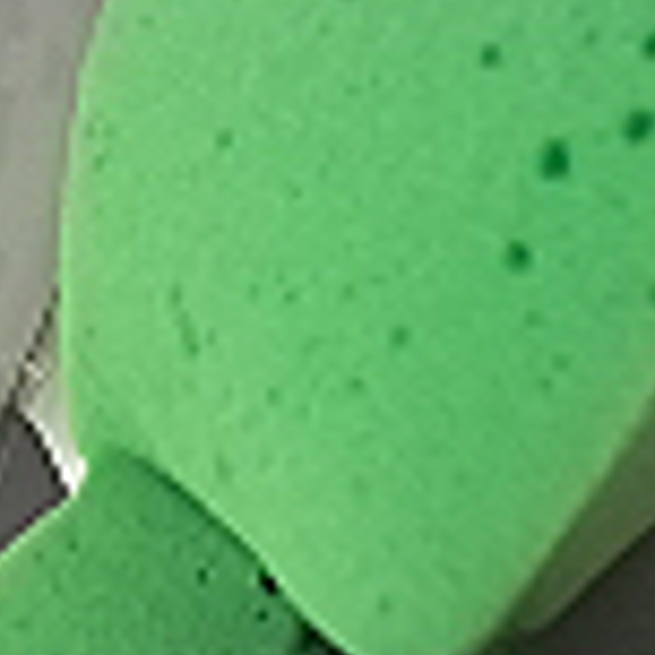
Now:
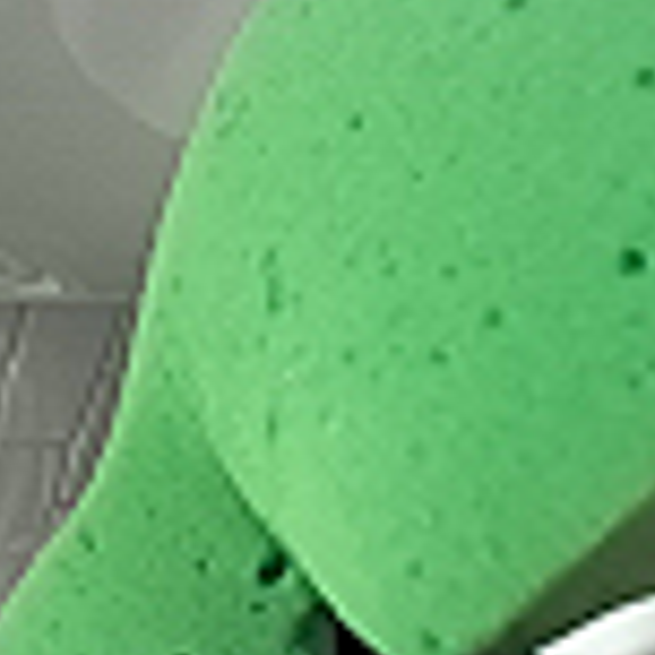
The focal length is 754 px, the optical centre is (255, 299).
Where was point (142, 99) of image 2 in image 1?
out of view
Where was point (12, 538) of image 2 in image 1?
out of view
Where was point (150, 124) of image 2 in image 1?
out of view
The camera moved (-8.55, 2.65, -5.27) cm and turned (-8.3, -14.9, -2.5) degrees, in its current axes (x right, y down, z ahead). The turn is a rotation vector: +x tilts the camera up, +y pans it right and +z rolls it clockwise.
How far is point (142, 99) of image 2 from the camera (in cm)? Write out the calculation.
Same point in image 1: out of view, so can't triangulate
Depth by eye ≈ 33.0 cm
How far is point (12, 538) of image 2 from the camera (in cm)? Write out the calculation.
Same point in image 1: out of view, so can't triangulate
Depth by eye ≈ 75.1 cm
